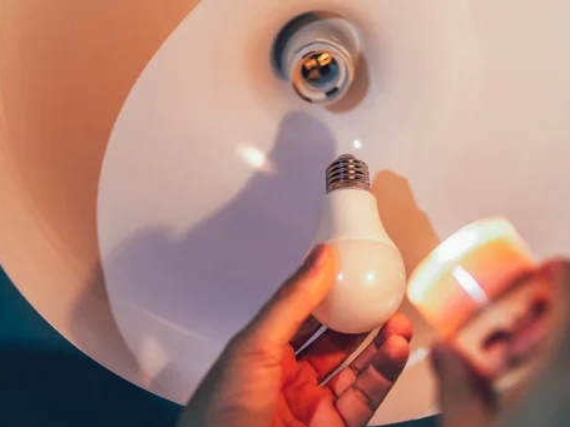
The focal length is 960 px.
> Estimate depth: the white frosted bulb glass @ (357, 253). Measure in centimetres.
56.3 centimetres
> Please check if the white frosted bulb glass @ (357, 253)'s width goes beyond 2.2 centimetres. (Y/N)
Y
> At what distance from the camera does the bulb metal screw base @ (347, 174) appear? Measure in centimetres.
57.4 centimetres
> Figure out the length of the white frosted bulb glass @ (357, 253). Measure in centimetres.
10.4 centimetres
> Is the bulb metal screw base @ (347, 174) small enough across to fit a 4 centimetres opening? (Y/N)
Y
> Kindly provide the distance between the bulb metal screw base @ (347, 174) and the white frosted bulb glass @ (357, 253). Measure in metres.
0.049 metres
